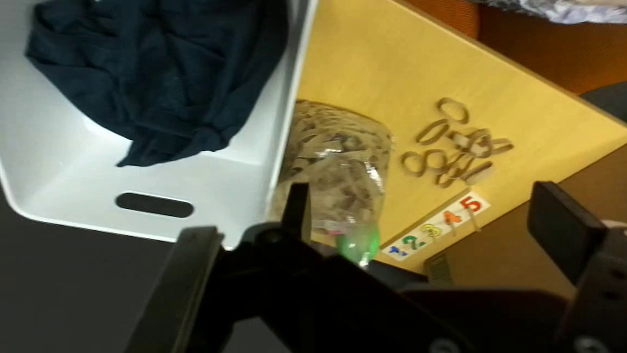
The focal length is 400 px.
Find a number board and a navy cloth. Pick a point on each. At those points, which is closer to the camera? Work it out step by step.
Number board: pixel (450, 220), depth ≈ 72.6 cm
Navy cloth: pixel (158, 56), depth ≈ 45.8 cm
Comparison: 45.8 < 72.6
Closer: navy cloth
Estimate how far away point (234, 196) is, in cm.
59.1
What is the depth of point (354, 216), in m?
0.48
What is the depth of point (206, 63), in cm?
46.9
